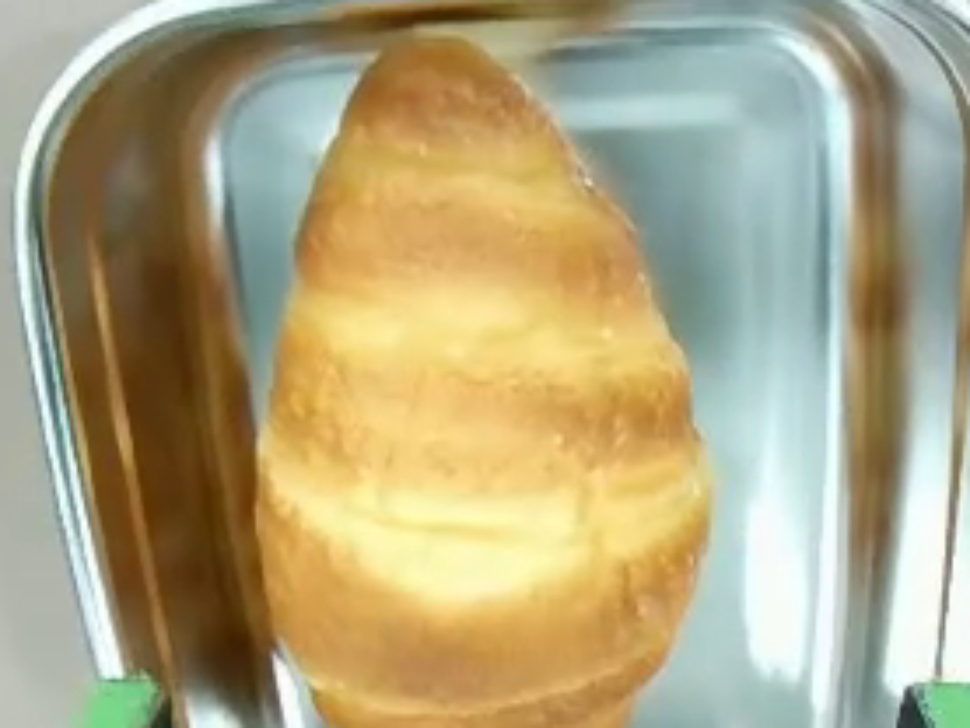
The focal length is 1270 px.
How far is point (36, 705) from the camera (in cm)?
23.2
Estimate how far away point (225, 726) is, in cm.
20.4
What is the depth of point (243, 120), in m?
0.196
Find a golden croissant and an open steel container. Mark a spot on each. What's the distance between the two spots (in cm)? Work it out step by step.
Golden croissant: at (477, 491), depth ~ 16.5 cm
Open steel container: at (957, 124), depth ~ 16.1 cm
Difference across the image ~ 8.0 cm
Depth difference = 16.5 - 16.1 = 0.4 cm
Straight-line distance = sqrt(difference across the image**2 + depth difference**2) = sqrt(8.0**2 + 0.4**2) = 8.0 cm
